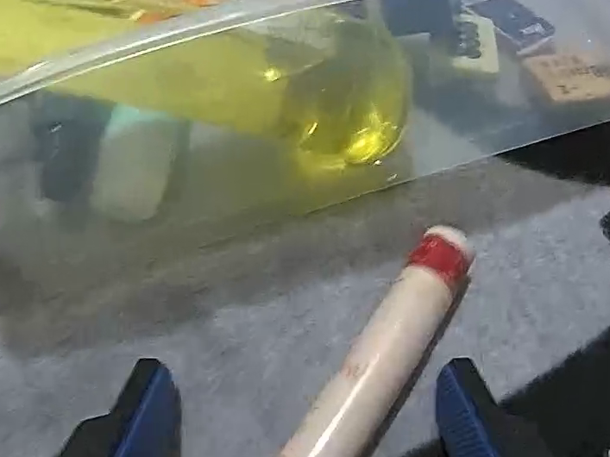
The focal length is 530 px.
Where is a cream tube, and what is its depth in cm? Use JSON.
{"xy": [359, 395], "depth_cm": 11.0}
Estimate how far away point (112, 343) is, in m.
0.128
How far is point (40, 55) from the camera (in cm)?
9.4
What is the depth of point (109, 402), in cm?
12.1
